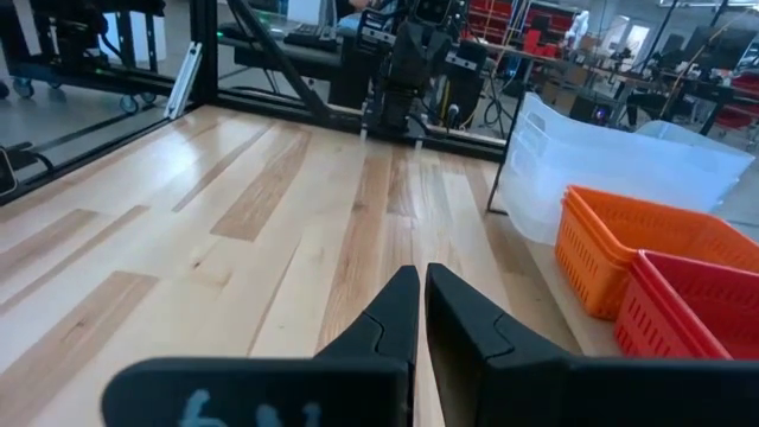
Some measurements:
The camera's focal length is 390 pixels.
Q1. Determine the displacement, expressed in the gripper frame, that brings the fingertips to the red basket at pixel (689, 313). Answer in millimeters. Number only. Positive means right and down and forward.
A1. [+166, +77, +93]

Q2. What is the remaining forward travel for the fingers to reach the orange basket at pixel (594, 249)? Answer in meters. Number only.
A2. 0.187

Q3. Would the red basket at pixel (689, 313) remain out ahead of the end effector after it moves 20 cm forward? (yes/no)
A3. no

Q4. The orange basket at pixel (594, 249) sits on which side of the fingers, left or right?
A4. right

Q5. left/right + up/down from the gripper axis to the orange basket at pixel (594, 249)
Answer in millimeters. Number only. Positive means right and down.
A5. [+158, +81]

